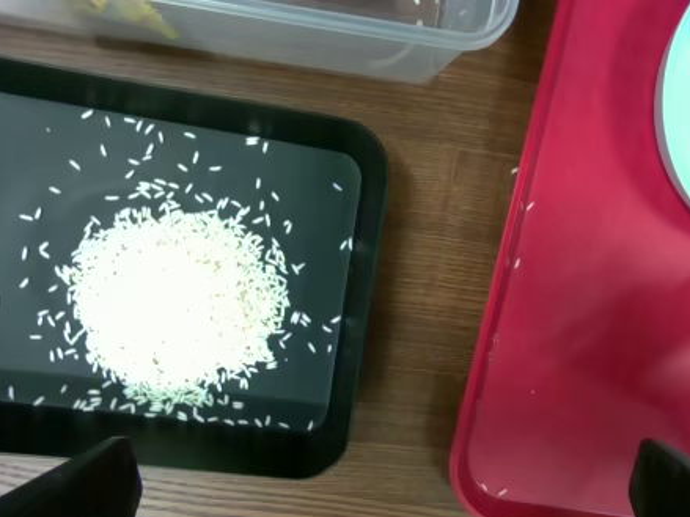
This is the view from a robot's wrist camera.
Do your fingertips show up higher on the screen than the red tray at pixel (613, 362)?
no
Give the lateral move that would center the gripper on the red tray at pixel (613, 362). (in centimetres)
right: 14.5 cm
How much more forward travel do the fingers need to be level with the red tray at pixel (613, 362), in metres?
0.202 m
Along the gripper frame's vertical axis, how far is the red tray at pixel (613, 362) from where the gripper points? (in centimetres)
down: 11.7 cm
